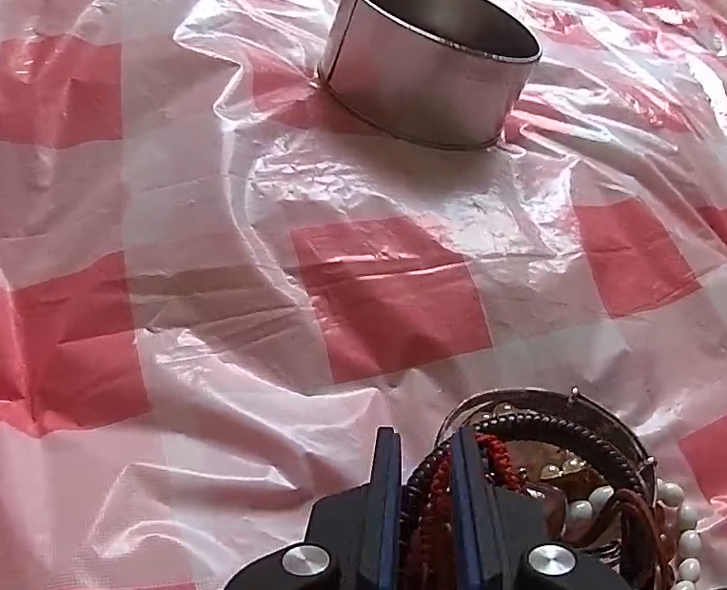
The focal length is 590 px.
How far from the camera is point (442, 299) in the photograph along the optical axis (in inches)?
7.71

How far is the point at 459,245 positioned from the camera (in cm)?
20.8

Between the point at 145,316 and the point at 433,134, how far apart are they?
150mm

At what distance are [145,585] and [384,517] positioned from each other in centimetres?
6.8

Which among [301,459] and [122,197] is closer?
[301,459]

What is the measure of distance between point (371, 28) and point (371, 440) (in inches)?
6.59

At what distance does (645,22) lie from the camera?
0.484 meters

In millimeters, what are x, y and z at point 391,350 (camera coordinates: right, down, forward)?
(9, 17, 183)

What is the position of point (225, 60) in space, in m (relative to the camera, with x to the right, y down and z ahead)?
(-0.060, -0.100, 0.232)

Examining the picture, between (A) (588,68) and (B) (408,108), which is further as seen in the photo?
(A) (588,68)

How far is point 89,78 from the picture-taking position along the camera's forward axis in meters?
0.206

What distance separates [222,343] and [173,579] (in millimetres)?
72

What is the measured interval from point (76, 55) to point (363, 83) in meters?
0.125

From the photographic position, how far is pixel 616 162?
0.276m

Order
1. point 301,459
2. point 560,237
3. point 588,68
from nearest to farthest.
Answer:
point 301,459 < point 560,237 < point 588,68

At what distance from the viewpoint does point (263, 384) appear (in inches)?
6.55

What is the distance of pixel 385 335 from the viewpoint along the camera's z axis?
0.605 ft

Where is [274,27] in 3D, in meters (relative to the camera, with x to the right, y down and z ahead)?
(-0.046, -0.133, 0.269)

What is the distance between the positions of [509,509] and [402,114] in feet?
0.638

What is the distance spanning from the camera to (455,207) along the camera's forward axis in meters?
0.223

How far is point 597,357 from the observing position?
20.2 cm

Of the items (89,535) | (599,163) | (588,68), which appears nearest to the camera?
(89,535)

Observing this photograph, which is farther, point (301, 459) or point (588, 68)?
point (588, 68)
